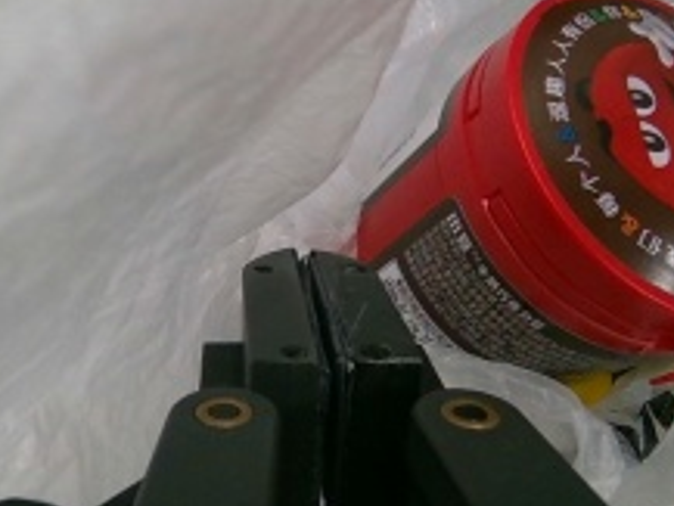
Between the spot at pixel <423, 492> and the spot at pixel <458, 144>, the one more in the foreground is the spot at pixel <423, 492>.
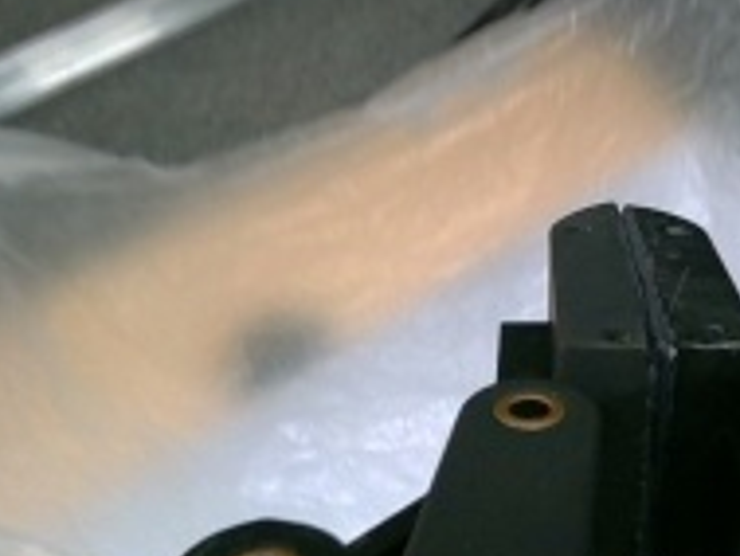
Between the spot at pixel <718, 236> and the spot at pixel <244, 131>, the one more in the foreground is the spot at pixel <718, 236>.
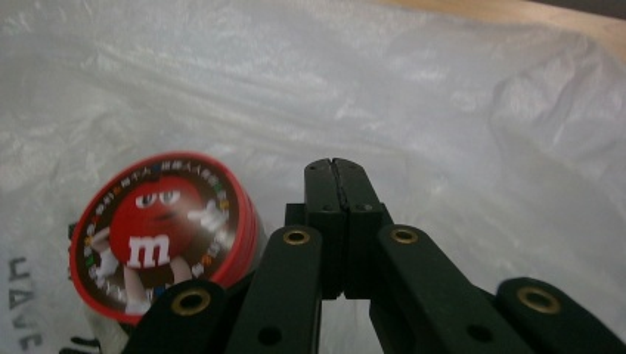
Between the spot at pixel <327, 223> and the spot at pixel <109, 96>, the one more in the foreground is the spot at pixel <327, 223>.
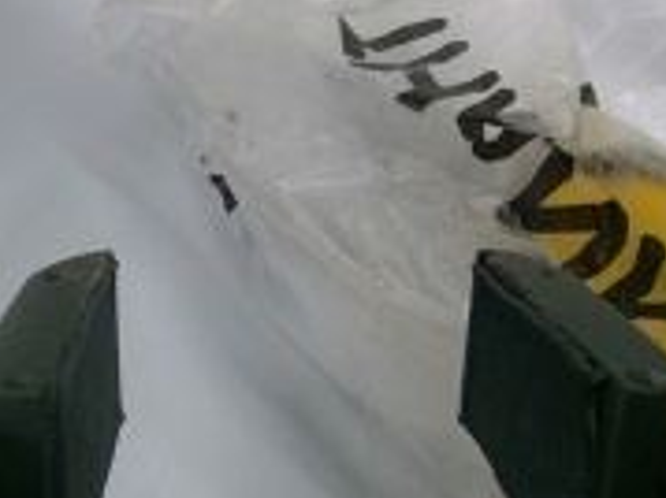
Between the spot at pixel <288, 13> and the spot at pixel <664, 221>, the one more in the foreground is the spot at pixel <664, 221>.
